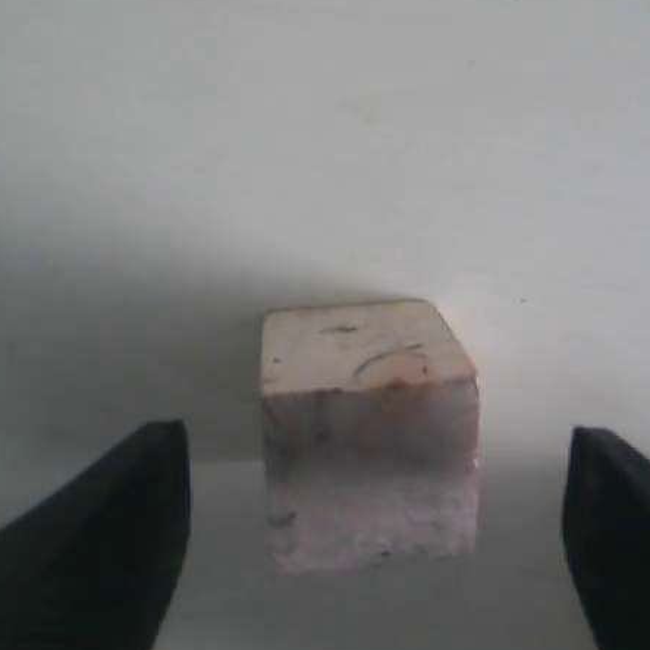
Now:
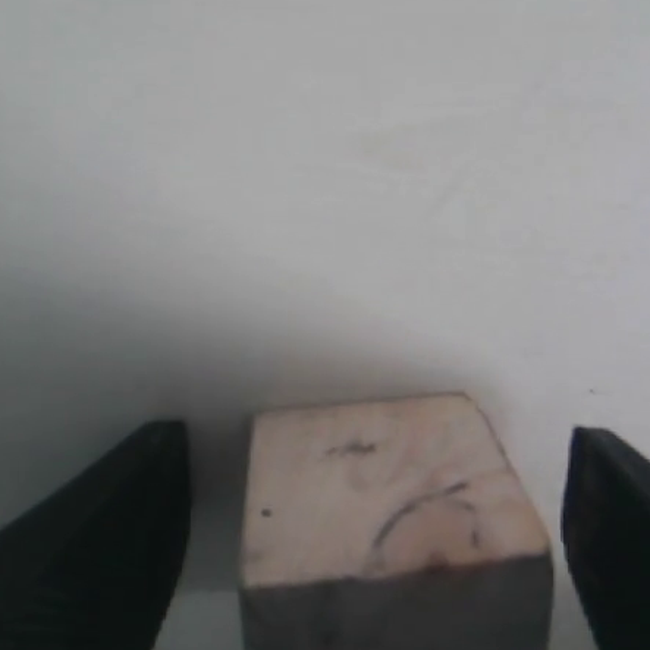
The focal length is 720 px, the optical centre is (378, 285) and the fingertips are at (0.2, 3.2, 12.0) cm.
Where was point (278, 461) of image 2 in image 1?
[283, 336]
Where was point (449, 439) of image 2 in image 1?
[411, 324]
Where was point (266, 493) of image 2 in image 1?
[276, 352]
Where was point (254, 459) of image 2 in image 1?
[266, 336]
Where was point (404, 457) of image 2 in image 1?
[377, 332]
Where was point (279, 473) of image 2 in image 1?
[285, 342]
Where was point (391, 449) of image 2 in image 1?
[368, 329]
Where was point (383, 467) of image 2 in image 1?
[362, 338]
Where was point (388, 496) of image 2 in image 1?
[365, 351]
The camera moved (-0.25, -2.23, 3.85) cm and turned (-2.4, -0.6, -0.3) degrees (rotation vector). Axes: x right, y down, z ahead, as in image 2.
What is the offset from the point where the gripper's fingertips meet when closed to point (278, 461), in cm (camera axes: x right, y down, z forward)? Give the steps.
Match in image 1: (283, 336)
Lens distortion: small
With the camera's turn undone = (283, 336) rotated by (2.4, 0.6, 0.3) degrees = (291, 305)
Disparity in y = 305 - 461 = -156 px
Pixels from centre = 305 - 285 = 20 px
Depth = (focal length · move down - pixels from centre · move ahead) / disparity = (720 · (-2.23) - 20 · 3.85) / (-156) = (-1605.6 - 77) / (-156) = -1682.6 / (-156) = 10.8 cm
Right of the camera = (x - centre x) · depth / focal length = (278 - 378) · 10.8 / 720 = -1.5 cm
Down from the camera = (y - centre y) · depth / focal length = (461 - 285) · 10.8 / 720 = 2.6 cm
From the fingertips = (right, down, depth) - fingertips = (-1.5, 2.6, 10.8) - (0.2, 3.2, 12.0) = (-1.7, -0.6, -1.2) cm
Between the fingers? yes
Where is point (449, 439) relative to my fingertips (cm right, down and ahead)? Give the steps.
Match in image 1: (411, 324)
Lens distortion: small
With the camera's turn undone = (411, 324) rotated by (2.4, 0.6, 0.3) degrees = (418, 294)
Disparity in y = 294 - 439 = -145 px
Pixels from centre = 294 - 285 = 9 px
Depth = (focal length · move down - pixels from centre · move ahead) / disparity = (720 · (-2.23) - 9 · 3.85) / (-145) = (-1605.6 - 34.65) / (-145) = -1640.25 / (-145) = 11.3 cm
Right of the camera = (x - centre x) · depth / focal length = (449 - 378) · 11.3 / 720 = 1.1 cm
Down from the camera = (y - centre y) · depth / focal length = (439 - 285) · 11.3 / 720 = 2.4 cm
From the fingertips = (right, down, depth) - fingertips = (1.1, 2.4, 11.3) - (0.2, 3.2, 12.0) = (0.9, -0.8, -0.7) cm
Between the fingers? yes
